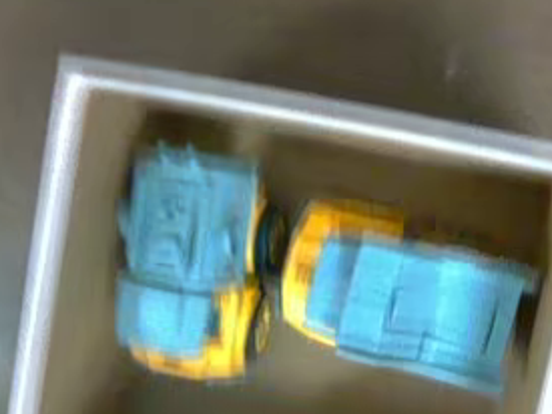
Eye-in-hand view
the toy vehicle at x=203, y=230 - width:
6 centimetres.
